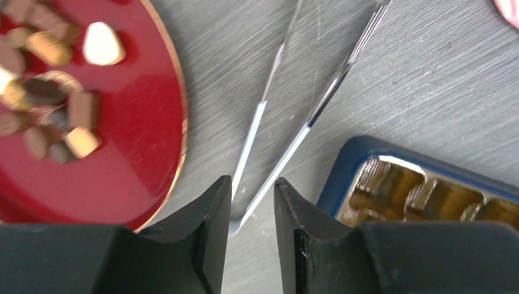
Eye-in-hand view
**Is the red tray at 111,188's pixel x-coordinate greater than half the image width?**
no

**If the photo were flipped horizontally, which side would the red tray at 111,188 be on, right or left?**
right

